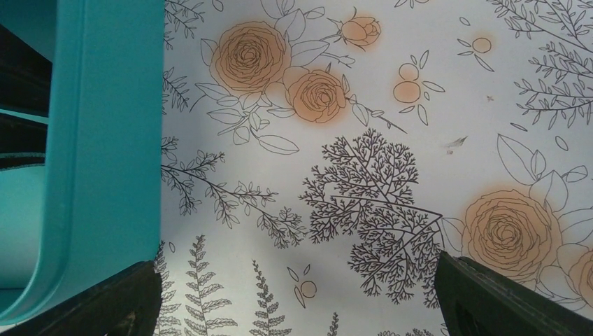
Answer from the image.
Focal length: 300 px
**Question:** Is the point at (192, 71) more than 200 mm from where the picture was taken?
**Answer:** No.

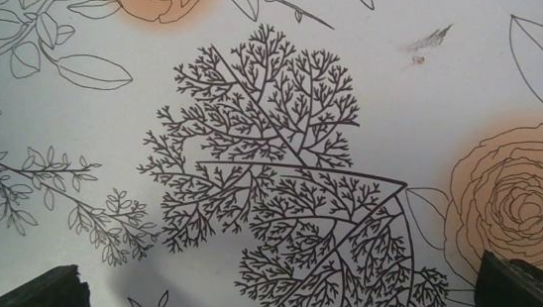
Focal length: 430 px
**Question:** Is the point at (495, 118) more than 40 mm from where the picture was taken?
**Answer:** Yes.

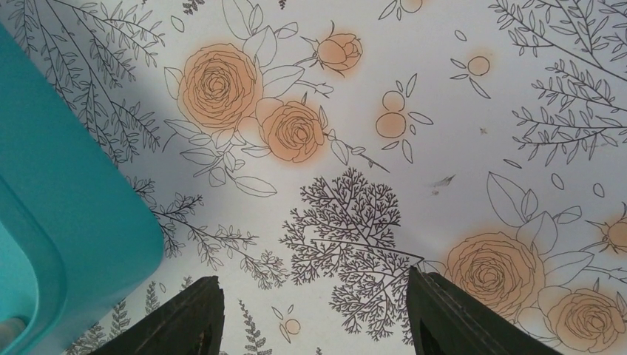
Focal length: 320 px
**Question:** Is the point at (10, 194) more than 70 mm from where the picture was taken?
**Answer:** Yes.

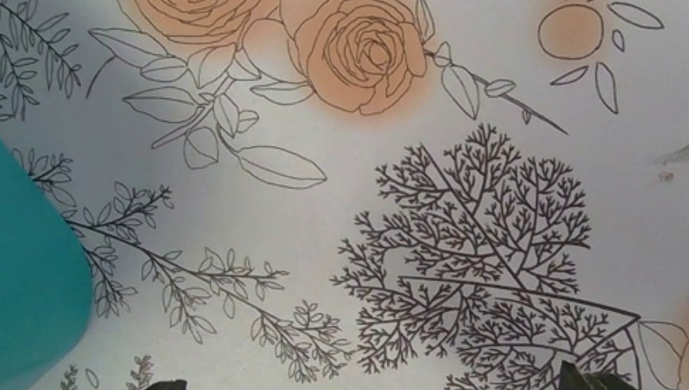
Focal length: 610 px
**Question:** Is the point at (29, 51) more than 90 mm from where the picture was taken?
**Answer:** Yes.

